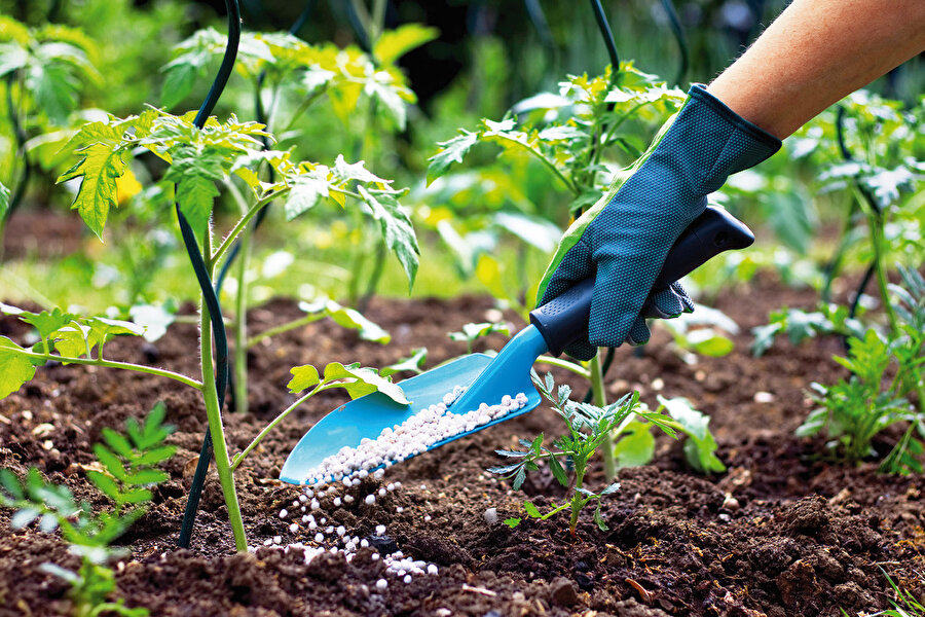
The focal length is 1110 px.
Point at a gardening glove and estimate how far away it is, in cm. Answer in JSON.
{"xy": [651, 220], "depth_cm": 63.7}
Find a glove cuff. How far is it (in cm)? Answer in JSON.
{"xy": [716, 141], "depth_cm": 63.2}
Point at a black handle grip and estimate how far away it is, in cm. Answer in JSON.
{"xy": [674, 267], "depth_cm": 66.3}
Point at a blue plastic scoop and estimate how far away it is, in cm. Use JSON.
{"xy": [506, 363], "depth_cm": 65.6}
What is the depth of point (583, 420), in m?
0.625
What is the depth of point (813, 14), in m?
0.611
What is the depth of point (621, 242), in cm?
64.3
